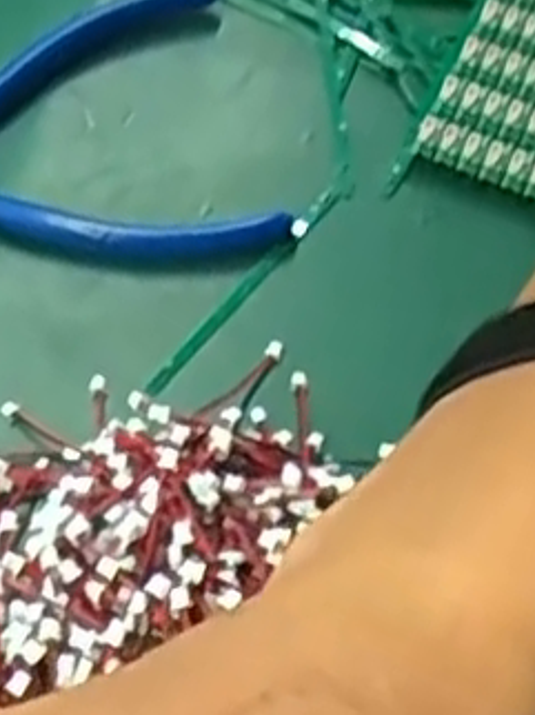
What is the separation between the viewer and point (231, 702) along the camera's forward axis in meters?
0.19

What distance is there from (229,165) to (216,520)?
137 mm

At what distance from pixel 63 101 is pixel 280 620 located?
26.4cm

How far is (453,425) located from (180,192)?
0.19 metres

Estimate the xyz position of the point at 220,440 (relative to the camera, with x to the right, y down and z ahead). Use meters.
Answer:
(-0.012, 0.021, 0.337)

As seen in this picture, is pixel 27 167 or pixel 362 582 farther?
pixel 27 167

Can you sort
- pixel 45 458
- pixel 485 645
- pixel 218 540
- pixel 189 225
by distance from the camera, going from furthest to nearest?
pixel 189 225 → pixel 45 458 → pixel 218 540 → pixel 485 645

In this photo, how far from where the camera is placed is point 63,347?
0.38m

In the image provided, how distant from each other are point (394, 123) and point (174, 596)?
0.19 metres

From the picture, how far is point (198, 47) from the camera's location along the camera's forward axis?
44.0 centimetres

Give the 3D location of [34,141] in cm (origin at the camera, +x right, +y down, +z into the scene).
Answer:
(-7.4, -6.9, 41.2)

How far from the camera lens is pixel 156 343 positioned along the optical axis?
0.38m

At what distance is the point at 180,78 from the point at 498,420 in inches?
9.26

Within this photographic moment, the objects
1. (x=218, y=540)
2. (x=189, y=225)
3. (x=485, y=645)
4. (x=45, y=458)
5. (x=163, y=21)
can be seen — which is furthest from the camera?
(x=163, y=21)

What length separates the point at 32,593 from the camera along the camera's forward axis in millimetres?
304

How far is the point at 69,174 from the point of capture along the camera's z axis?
0.41m

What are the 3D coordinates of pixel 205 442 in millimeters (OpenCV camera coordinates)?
(-16, 22, 337)

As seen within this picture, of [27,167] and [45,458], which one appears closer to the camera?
[45,458]

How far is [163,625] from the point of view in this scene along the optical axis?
0.30 meters

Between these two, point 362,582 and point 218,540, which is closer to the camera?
point 362,582

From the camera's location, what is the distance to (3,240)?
401mm

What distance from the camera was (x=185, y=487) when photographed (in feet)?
1.05

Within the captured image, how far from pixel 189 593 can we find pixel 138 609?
0.039 feet
